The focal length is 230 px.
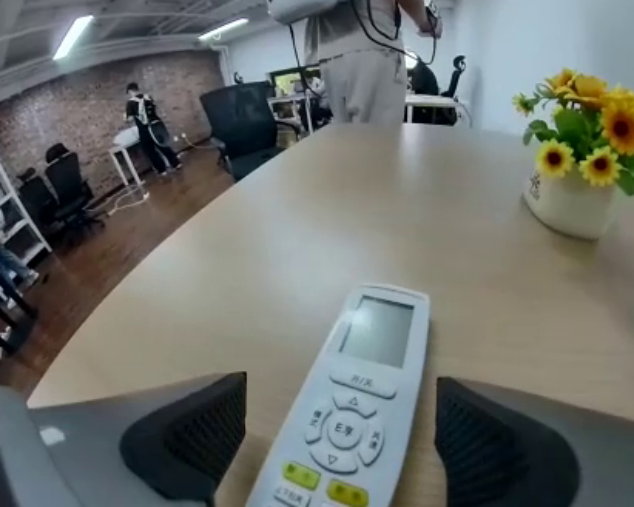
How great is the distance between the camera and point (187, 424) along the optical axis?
0.167ft

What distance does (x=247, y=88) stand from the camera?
1474 millimetres

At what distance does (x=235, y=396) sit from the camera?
7.5cm

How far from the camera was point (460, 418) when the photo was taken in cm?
5.6

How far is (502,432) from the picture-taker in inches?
1.49

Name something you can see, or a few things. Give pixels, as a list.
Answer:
- white remote control (370, 342)

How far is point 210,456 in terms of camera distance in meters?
0.057

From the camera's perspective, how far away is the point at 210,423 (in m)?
0.060

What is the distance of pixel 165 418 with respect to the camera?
0.046 meters
